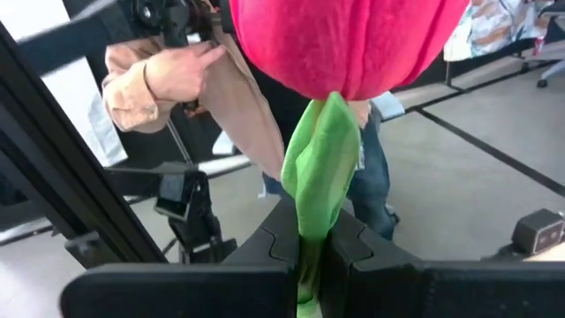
How far is the spot at 156,186 located from the red flower located at 344,44? No need to be exact.
Roughly 0.5 m in a straight line.
the depth at the spot at 478,102? No need to be exact.
2.4 m, roughly.
Please tell me whether the spot at 85,64 or the red flower located at 344,44 is farther from the camera.
The spot at 85,64 is further.
Tell me the distance between the camera and the spot at 110,124. No need to be exact.
1.8 m, roughly.
Work out how far the spot at 93,107 is from the camera's viewpoint. No need to be exact.
About 1.7 m.
Length of the straight line joining the spot at 503,282 and the spot at 93,107? No need to be exact.
approx 2.0 m
